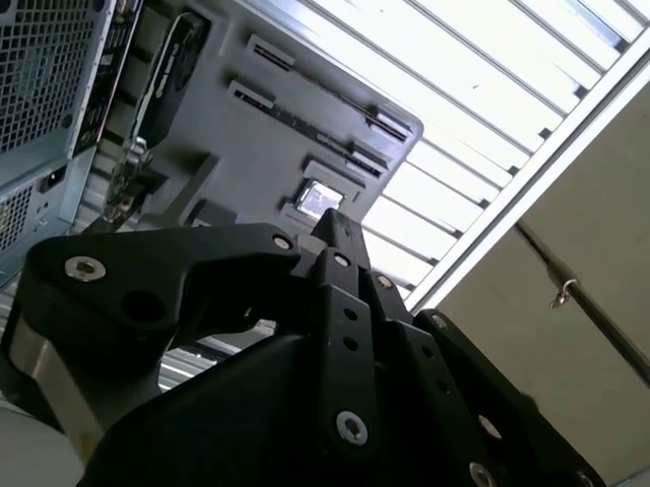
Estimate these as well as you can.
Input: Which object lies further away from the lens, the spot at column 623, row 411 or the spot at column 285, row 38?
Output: The spot at column 623, row 411.
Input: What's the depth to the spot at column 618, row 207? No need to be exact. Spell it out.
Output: One hundred eighteen centimetres.
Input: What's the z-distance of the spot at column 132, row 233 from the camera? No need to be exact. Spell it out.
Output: Nine centimetres.
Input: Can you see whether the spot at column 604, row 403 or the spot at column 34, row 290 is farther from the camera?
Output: The spot at column 604, row 403.
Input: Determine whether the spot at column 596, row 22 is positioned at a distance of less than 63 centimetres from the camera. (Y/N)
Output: Y.
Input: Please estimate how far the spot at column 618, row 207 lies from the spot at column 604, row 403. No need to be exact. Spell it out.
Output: One hundred five centimetres.
